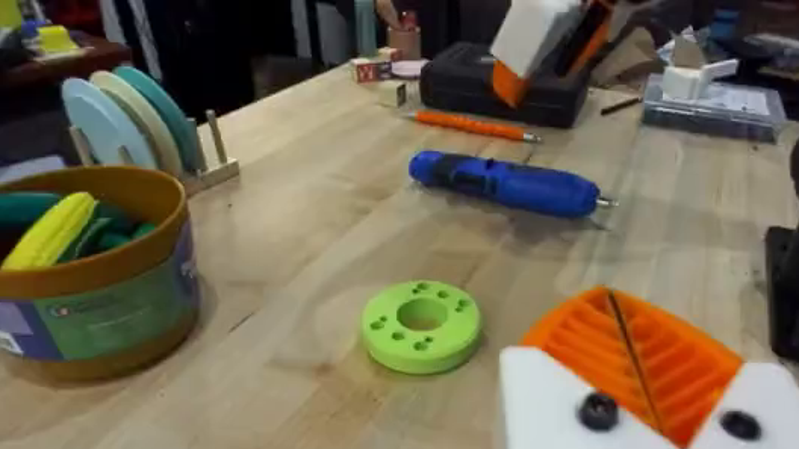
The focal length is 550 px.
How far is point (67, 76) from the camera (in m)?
1.29
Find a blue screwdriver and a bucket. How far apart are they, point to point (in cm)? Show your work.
Blue screwdriver: at (550, 191), depth ≈ 54.7 cm
Bucket: at (96, 312), depth ≈ 32.8 cm
Difference across the image ≈ 31.8 cm
Depth difference = 54.7 - 32.8 = 21.9 cm
Distance = √(difference across the image² + depth difference²) = √(31.8² + 21.9²) = 38.6 cm
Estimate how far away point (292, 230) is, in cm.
53.0
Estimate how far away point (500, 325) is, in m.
0.43
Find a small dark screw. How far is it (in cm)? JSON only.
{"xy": [596, 410], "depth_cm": 10.8}
